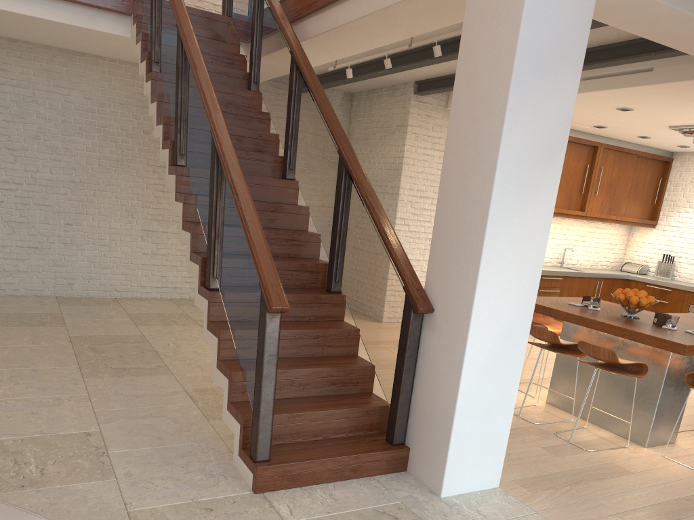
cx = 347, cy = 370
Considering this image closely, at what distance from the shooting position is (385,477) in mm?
3580

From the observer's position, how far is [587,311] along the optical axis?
4833mm

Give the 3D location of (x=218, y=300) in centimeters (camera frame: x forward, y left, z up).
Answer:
(382, 83, 45)

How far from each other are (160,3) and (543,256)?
3.90m

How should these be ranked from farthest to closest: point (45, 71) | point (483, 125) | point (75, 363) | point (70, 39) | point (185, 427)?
point (45, 71) > point (70, 39) > point (75, 363) > point (185, 427) > point (483, 125)

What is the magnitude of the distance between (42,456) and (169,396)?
4.06ft

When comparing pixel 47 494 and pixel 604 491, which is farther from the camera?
pixel 604 491

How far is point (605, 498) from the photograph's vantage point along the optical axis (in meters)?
3.62

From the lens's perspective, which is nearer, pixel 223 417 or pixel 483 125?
pixel 483 125

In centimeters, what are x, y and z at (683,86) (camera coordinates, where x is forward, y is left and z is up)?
(505, -288, 243)

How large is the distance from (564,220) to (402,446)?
681 centimetres

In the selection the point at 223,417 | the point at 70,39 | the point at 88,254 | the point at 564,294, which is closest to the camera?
the point at 223,417

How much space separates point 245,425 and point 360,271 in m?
1.34

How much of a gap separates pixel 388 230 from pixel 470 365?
104 cm

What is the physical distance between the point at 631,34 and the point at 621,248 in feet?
19.1

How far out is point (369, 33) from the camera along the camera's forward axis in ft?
15.5

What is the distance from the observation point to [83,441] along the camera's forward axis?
3.60m

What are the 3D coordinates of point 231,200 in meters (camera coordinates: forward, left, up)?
(3.49, 0.68, 1.00)

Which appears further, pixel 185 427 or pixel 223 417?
pixel 185 427

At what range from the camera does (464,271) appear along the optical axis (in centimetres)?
314

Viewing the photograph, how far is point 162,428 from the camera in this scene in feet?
12.9

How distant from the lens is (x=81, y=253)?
7.45 m

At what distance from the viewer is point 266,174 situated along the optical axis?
4.98 m
